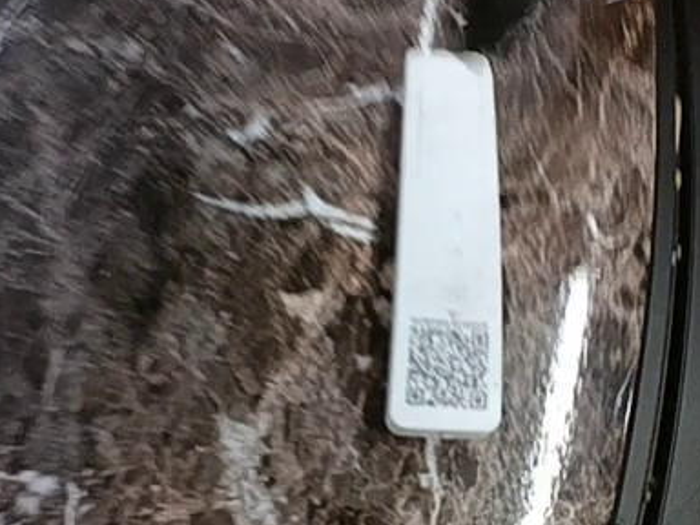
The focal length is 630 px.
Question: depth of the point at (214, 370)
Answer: 0.212 metres

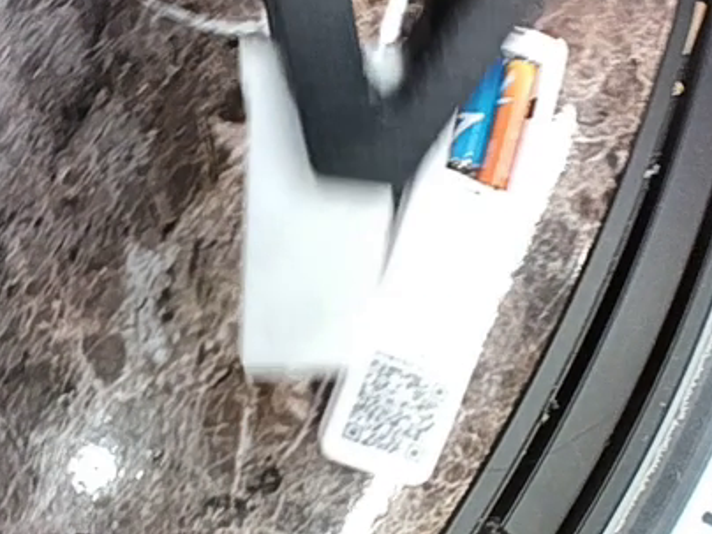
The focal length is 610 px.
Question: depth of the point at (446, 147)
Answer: 0.179 metres

